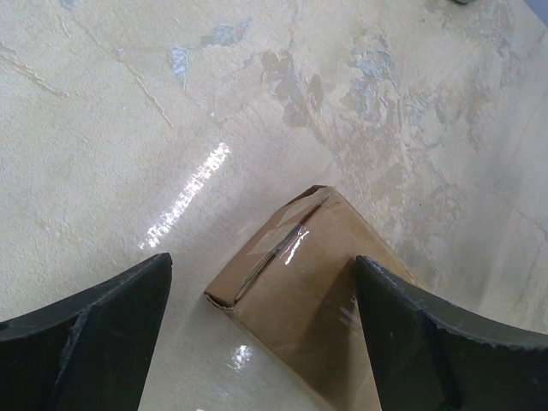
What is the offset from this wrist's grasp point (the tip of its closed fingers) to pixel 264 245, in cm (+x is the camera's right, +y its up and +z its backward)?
(0.1, 0.7, -1.1)

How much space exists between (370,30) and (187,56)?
154 millimetres

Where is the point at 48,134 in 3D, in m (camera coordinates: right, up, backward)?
(-0.124, 0.040, -0.177)

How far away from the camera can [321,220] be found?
145 mm

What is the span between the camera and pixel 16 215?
166 millimetres

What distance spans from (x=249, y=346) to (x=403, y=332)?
0.126 meters

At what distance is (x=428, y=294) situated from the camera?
99 millimetres

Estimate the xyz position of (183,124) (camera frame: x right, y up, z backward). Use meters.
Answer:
(-0.059, 0.051, -0.204)

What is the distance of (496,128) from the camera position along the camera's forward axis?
1.016 feet

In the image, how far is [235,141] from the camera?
21.4cm

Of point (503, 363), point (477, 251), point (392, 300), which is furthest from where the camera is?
point (477, 251)

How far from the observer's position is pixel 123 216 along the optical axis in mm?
184

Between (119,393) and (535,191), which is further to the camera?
(535,191)

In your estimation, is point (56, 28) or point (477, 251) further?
point (477, 251)

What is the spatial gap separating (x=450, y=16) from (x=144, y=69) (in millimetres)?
286

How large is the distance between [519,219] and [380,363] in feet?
0.877

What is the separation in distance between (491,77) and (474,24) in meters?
0.056

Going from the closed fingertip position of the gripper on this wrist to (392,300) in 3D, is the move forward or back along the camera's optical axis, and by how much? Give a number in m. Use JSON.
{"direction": "back", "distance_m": 0.048}

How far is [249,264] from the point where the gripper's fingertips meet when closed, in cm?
0.5

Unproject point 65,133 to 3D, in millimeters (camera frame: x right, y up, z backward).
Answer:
(-117, 41, -180)

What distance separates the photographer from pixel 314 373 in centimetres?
13.8

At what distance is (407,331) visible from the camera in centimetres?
8.9

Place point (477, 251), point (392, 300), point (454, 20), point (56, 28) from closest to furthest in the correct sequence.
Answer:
point (392, 300), point (56, 28), point (477, 251), point (454, 20)

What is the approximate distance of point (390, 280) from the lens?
11.1 centimetres

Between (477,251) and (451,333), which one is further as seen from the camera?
(477,251)

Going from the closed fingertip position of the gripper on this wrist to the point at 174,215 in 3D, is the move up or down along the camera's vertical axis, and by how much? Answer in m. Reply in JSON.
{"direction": "up", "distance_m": 0.020}

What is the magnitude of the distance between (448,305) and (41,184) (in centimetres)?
19.3
